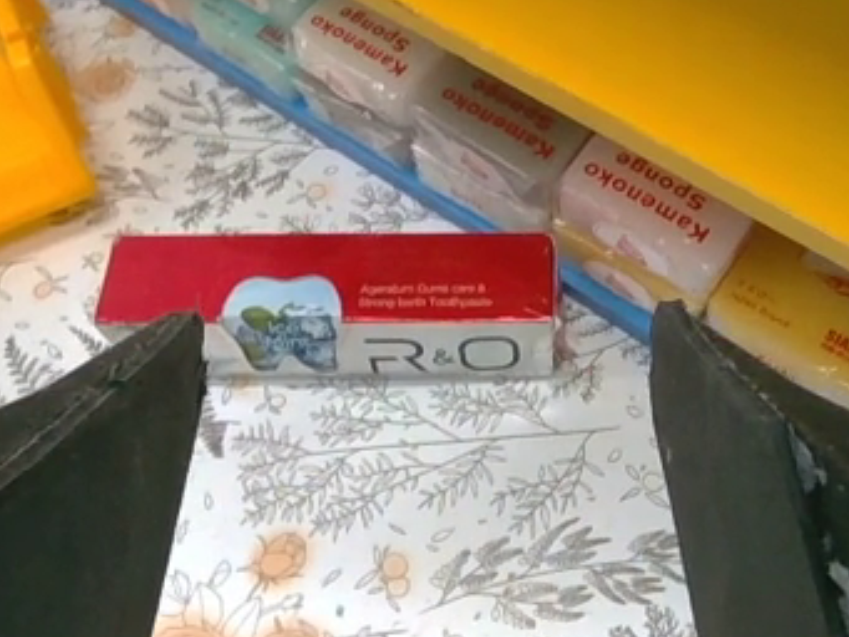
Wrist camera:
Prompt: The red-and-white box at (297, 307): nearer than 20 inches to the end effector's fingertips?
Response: Yes

